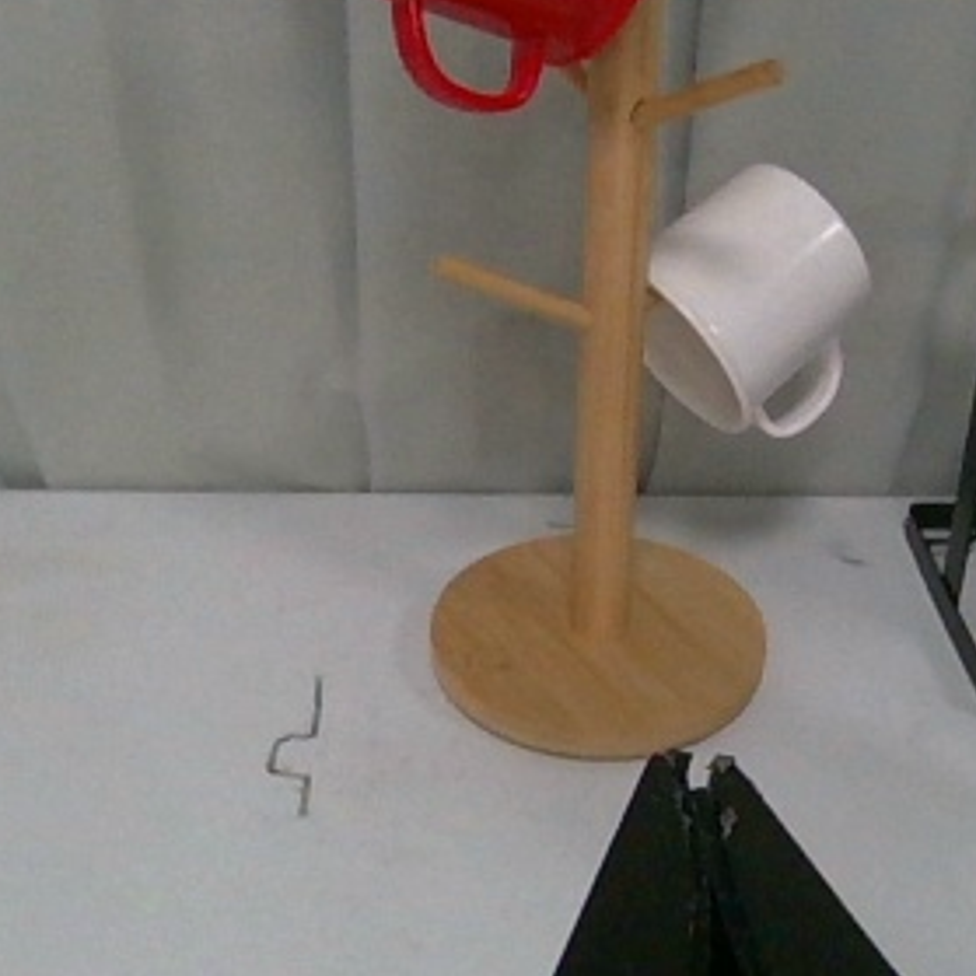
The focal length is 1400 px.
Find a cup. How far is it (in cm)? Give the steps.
Position in the image: (760, 274)
Opposite edges: (750, 423), (768, 165)
Apparent size = √((768 − 750)² + (423 − 165)²) = 259 px
Actual size ≈ 8.8 cm
Depth = focal length × actual size ÷ apparent size = 1400 × 8.8 ÷ 259 = 47.6 cm
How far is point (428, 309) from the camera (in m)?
0.558
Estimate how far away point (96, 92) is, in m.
0.499
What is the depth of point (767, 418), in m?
0.505
